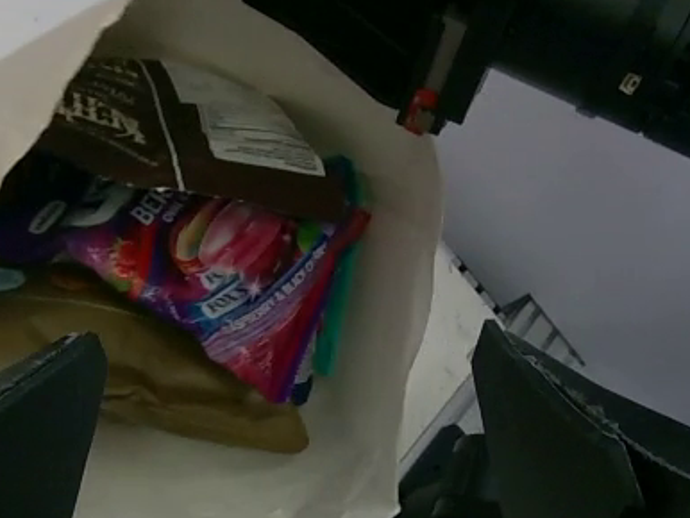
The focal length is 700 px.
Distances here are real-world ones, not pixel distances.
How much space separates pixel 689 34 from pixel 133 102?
0.232m

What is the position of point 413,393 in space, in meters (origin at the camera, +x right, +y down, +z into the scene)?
(0.064, 0.126, 0.653)

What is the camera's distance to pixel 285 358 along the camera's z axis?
1.123ft

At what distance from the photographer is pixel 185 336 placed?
0.349 m

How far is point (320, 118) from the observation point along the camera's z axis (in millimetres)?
362

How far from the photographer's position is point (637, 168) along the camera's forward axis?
644 mm

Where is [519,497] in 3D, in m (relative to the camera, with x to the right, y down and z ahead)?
(0.033, 0.045, 0.131)

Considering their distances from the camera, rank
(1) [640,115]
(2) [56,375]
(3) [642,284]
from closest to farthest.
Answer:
(2) [56,375], (1) [640,115], (3) [642,284]

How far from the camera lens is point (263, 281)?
34.2 cm

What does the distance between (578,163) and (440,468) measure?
1.036 feet

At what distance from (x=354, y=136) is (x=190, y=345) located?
13.4 cm

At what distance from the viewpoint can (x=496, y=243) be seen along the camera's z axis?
77.7cm

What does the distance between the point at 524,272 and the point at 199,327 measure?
1.699 ft

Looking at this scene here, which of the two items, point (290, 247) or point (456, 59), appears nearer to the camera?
point (456, 59)

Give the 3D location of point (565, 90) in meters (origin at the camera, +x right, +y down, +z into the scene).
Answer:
(0.069, -0.053, 0.222)

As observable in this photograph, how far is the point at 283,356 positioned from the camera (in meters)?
0.342

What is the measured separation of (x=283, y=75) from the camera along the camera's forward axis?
0.350 m

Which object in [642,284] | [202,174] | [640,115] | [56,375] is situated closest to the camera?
[56,375]

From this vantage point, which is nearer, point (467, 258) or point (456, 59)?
point (456, 59)

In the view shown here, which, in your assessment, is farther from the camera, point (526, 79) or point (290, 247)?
point (290, 247)

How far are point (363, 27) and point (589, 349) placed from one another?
0.615 metres

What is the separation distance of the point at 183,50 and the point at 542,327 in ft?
1.815

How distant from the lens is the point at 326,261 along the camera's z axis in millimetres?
356
